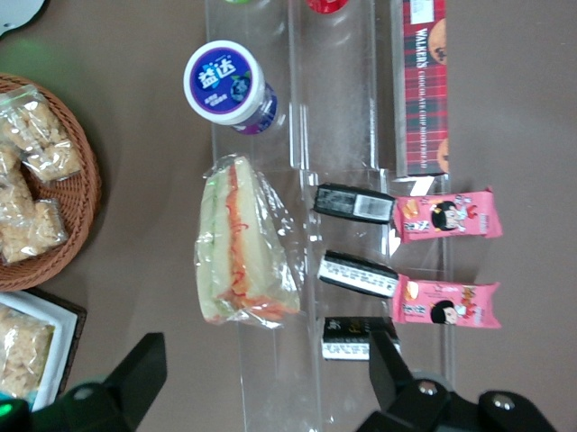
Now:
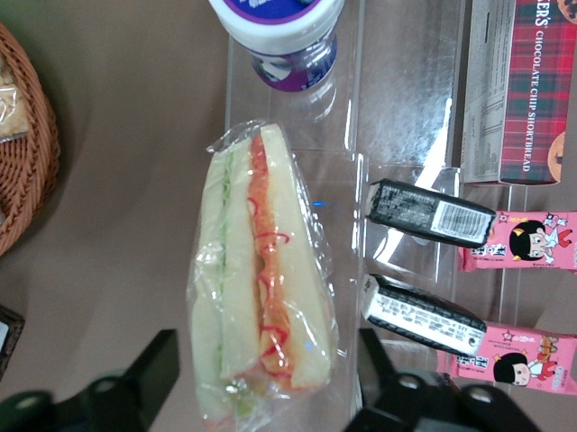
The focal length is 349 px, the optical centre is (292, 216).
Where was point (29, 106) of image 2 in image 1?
[79, 153]
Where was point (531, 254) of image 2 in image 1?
[448, 225]
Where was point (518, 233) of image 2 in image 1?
[437, 211]
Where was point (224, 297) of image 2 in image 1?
[212, 260]
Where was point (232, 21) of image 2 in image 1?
[202, 114]
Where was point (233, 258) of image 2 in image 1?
[217, 240]
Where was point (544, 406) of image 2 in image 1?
[488, 345]
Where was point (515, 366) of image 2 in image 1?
[445, 310]
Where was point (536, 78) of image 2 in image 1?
[423, 103]
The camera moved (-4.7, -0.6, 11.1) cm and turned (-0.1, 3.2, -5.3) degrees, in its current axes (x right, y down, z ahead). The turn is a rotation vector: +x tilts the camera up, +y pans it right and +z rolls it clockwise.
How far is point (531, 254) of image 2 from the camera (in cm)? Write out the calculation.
Match in image 1: (448, 225)
Lens distortion: small
With the camera's turn undone = (448, 225) rotated by (0.1, -3.2, 5.3) degrees = (424, 237)
Parallax in x = 424 - 531 = -107 px
Pixels from centre = 424 - 292 = 132 px
Depth = (focal length × move right - pixels from centre × move ahead) / parallax = (349 × (-4.7) - 132 × 11.1) / (-107) = (-1640.3 - 1465.2) / (-107) = -3105.5 / (-107) = 29.0 cm
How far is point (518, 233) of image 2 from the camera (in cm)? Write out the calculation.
Match in image 1: (437, 211)
Lens distortion: small
With the camera's turn undone = (437, 211) rotated by (0.1, -3.2, 5.3) degrees = (415, 223)
Parallax in x = 415 - 518 = -103 px
Pixels from centre = 415 - 292 = 123 px
Depth = (focal length × move right - pixels from centre × move ahead) / parallax = (349 × (-4.7) - 123 × 11.1) / (-103) = (-1640.3 - 1365.3) / (-103) = -3005.6 / (-103) = 29.2 cm
